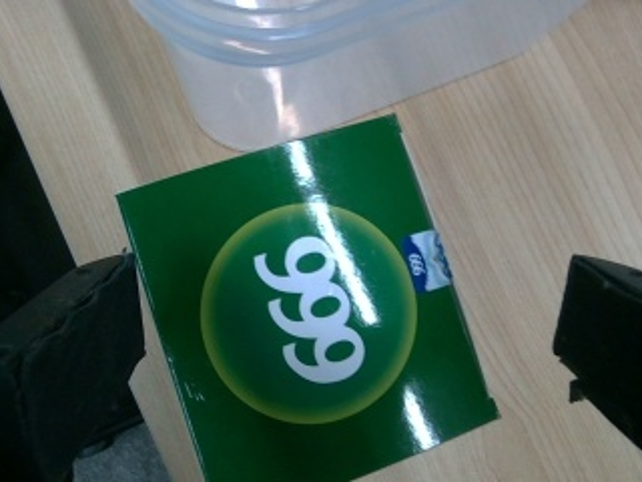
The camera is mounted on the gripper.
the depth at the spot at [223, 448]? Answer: Approximately 10.5 cm
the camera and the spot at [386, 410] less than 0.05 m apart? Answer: No
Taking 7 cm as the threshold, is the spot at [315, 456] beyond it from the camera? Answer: Yes
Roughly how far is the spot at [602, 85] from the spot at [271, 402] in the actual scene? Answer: Approximately 22.0 cm
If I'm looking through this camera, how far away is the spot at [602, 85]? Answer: Approximately 21.7 cm
